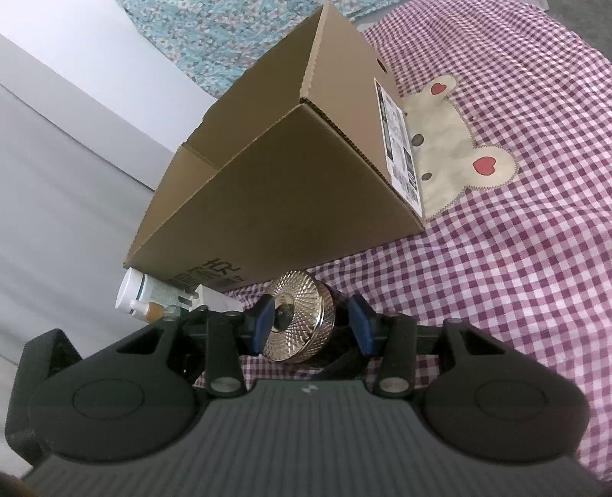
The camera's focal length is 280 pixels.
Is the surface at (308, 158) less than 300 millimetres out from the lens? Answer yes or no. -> yes
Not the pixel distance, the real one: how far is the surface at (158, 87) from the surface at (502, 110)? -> Around 1477 millimetres.
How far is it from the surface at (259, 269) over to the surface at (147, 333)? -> The distance is about 203 millimetres.
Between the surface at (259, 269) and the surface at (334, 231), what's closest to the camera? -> Closer: the surface at (334, 231)
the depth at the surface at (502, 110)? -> Estimated at 190 millimetres.
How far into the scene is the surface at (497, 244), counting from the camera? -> It's roughly 159 millimetres from the lens.
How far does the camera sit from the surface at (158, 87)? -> About 1122 millimetres from the camera.
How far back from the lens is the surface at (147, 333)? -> The camera is 74 millimetres from the surface at (147, 333).
